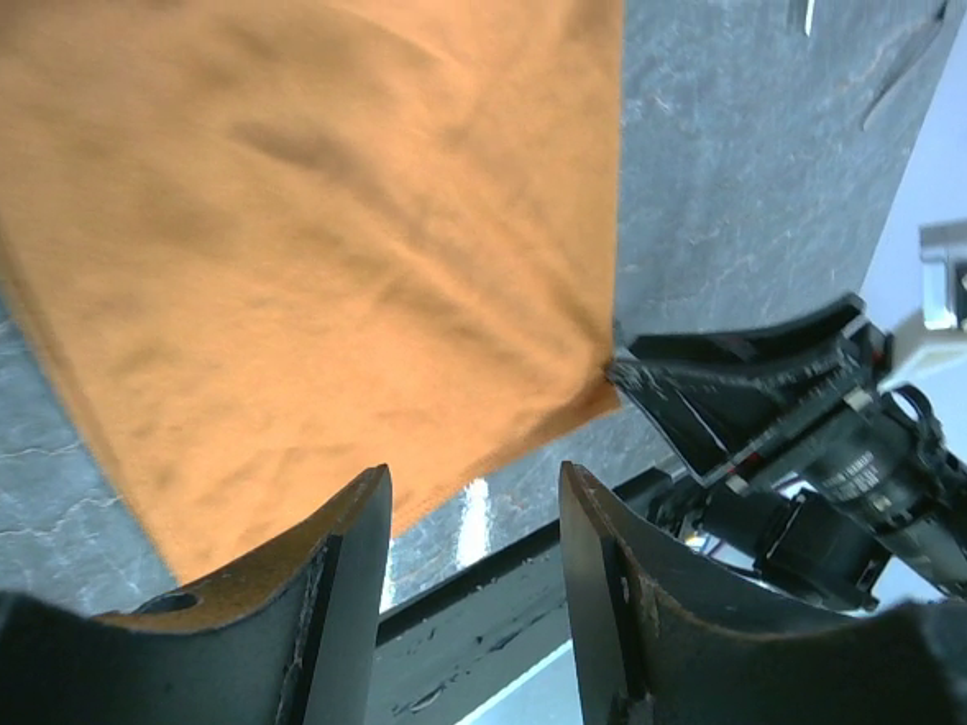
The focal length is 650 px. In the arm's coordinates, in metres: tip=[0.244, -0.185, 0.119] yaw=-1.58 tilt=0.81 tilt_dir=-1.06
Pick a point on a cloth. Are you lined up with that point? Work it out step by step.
Cloth: pixel (297, 237)
Spot straight below the gripper: (259, 336)
Error right in the image ≈ 0.018 m
Error up in the image ≈ 0.031 m
Image right, in the arm's axes = (cos(yaw), sin(yaw)) = (cos(-1.58), sin(-1.58)) = (-0.009, -1.000)
Image up, in the arm's axes = (-sin(yaw), cos(yaw)) = (1.000, -0.009)
Move = error right · image right + error up · image up = 0.018 · (-0.009, -1.000) + 0.031 · (1.000, -0.009) = (0.031, -0.018) m
Target = tip + move = (0.244, -0.185) + (0.031, -0.018) = (0.275, -0.203) m
Length of the move = √(0.031² + (-0.018)²) = 0.036 m
Lined up (within 0.02 m)? 0.036 ≥ 0.02, so no
